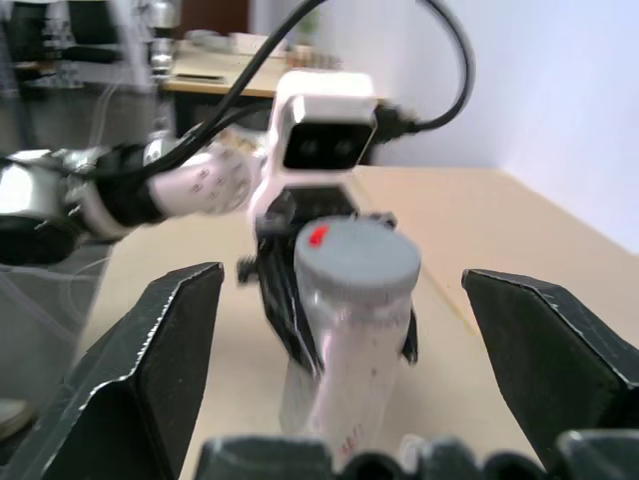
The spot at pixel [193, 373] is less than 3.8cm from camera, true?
no
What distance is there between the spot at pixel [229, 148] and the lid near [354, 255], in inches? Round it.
About 6in.
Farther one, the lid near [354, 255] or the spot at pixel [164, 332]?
Farther: the lid near [354, 255]
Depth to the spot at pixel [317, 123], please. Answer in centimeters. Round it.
18cm.
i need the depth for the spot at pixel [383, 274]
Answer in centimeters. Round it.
Approximately 15cm.
